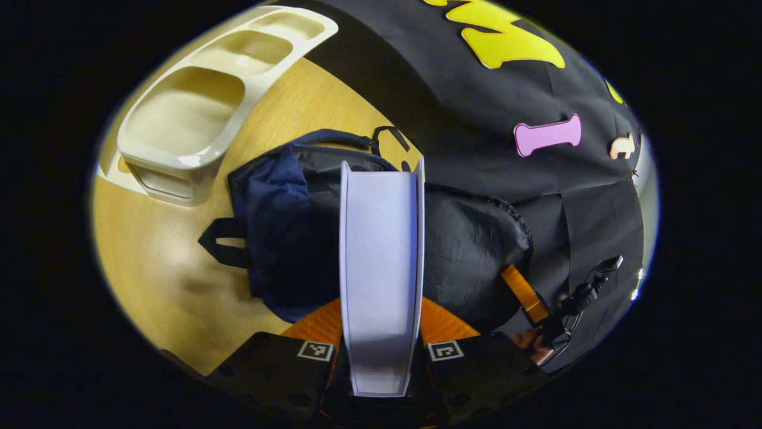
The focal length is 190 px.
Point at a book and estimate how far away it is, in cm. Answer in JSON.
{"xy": [381, 268], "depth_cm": 9.4}
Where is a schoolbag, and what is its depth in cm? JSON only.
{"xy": [286, 238], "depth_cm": 20.4}
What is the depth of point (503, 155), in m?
0.515
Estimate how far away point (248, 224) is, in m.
0.167
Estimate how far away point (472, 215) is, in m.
0.225
